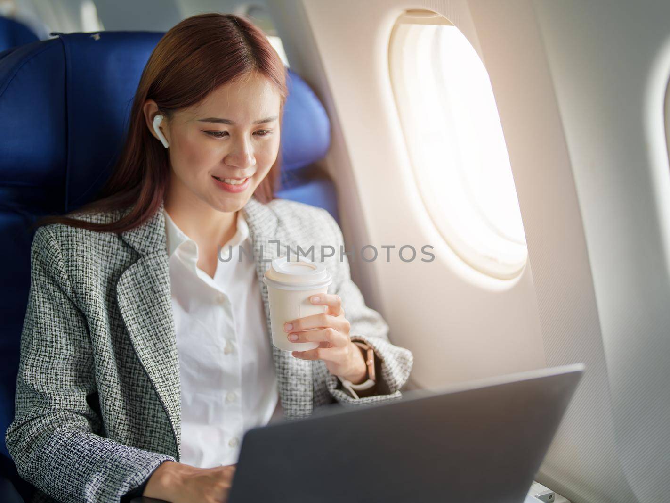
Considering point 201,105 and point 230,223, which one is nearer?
point 201,105

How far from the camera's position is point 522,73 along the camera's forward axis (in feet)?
4.00

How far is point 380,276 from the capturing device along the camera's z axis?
193 centimetres

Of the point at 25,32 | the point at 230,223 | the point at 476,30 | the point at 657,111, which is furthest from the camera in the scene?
the point at 25,32

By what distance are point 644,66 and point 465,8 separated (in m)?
0.41

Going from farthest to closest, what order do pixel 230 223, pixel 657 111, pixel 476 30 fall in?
pixel 230 223 → pixel 476 30 → pixel 657 111

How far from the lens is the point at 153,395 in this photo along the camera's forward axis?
1366 mm

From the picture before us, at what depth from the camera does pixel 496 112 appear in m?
1.72

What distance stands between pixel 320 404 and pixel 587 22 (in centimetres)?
102

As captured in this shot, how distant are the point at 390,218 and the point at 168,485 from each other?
1.01 meters

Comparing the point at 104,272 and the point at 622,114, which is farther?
the point at 104,272

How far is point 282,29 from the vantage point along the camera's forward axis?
1.94 meters

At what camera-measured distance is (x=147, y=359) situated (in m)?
1.35

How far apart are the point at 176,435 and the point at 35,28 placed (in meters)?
2.62

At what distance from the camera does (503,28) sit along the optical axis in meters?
1.22

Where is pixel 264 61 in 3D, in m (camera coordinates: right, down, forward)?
(-0.15, -0.40, 1.37)

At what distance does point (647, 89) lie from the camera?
1055 millimetres

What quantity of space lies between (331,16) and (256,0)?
0.43 metres

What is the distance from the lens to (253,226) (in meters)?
1.58

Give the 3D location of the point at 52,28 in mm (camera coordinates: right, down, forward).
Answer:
(-1897, -1495, 4388)

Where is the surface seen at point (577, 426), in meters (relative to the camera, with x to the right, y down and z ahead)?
(0.50, 0.36, 1.36)

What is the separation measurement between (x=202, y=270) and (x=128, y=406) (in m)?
0.34
